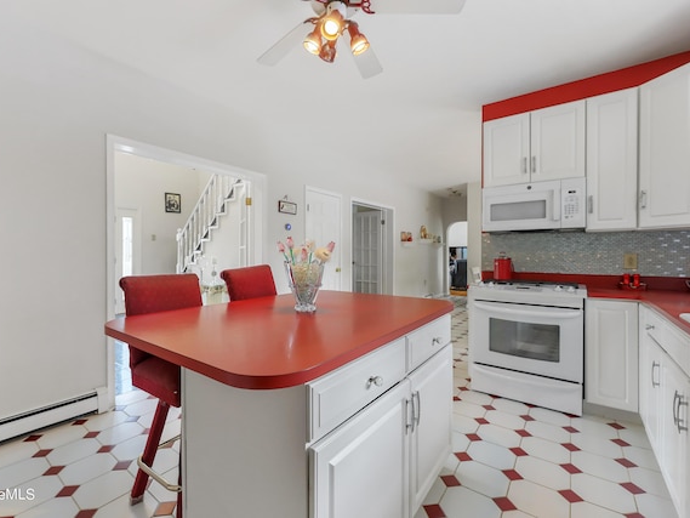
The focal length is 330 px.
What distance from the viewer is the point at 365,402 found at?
1.03 metres

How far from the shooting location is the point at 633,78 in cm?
257

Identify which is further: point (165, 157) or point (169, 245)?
point (169, 245)

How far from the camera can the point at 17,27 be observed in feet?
6.37

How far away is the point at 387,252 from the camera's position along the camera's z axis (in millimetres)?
6221

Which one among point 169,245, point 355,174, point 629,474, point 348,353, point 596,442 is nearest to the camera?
point 348,353

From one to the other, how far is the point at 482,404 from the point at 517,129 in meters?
2.29

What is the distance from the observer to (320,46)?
175cm

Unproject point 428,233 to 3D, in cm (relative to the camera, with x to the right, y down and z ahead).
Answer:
(193, -59, 775)

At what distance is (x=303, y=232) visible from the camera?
13.4ft

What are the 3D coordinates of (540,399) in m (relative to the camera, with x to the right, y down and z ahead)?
(1.45, 1.05, 2.53)

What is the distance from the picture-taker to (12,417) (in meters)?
1.94

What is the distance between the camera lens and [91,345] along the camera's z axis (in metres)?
2.28

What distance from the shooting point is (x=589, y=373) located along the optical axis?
2.38 meters

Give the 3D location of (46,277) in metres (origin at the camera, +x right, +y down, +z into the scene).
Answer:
(-1.95, 0.12, 2.07)

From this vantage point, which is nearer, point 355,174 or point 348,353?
point 348,353

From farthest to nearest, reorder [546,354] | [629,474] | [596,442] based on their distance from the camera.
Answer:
[546,354]
[596,442]
[629,474]

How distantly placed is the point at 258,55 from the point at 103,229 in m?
1.71

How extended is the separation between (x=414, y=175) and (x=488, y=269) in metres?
3.31

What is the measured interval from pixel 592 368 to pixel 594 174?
1.43 metres

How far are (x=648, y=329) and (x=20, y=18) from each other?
166 inches

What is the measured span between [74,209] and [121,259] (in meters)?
4.44
